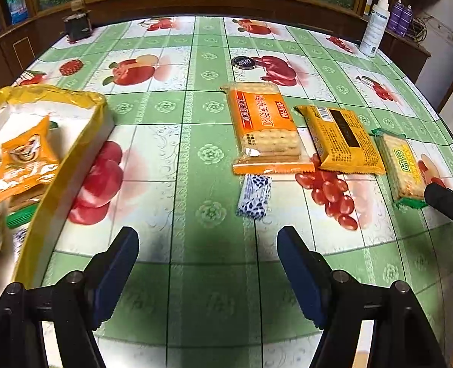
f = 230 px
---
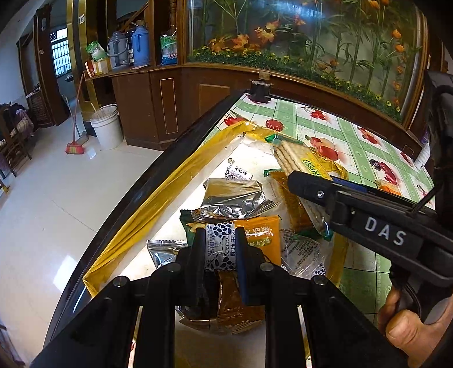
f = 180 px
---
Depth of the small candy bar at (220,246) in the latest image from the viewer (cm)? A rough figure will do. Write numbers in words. Eleven centimetres
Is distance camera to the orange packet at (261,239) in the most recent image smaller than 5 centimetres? No
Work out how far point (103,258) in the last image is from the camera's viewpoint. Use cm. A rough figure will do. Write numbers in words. Eleven centimetres
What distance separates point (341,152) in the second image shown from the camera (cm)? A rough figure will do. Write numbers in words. Thirty-three centimetres
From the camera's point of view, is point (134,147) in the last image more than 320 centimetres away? No
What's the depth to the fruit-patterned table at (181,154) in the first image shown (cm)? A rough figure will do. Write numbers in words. Twenty centimetres
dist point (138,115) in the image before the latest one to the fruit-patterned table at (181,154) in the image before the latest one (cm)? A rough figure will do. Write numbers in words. Seven centimetres
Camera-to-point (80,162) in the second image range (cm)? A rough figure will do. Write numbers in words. One hundred thirty-three centimetres
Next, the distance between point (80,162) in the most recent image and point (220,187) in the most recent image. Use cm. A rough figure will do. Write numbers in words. One hundred eighty-six centimetres
